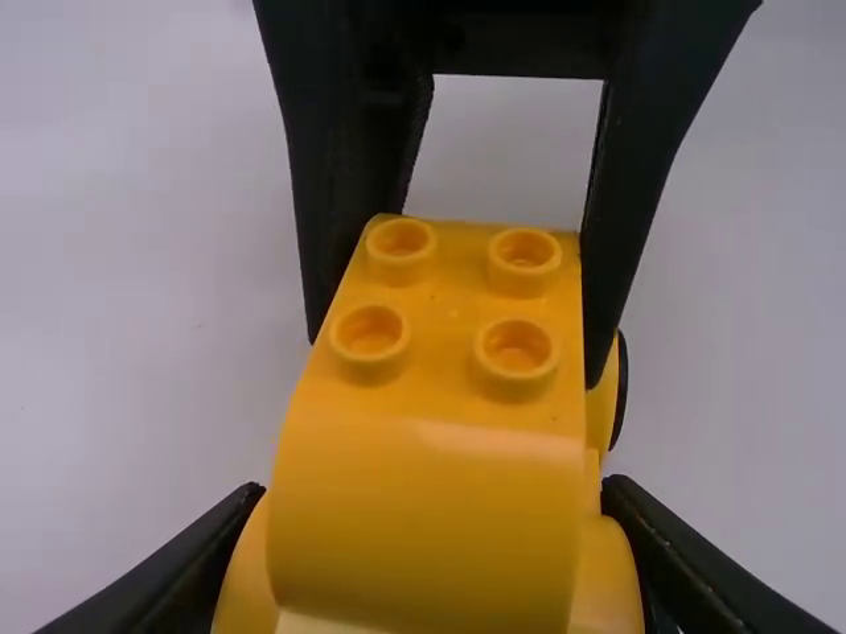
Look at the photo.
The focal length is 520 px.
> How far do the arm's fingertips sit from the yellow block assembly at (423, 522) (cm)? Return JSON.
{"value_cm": 4.3}
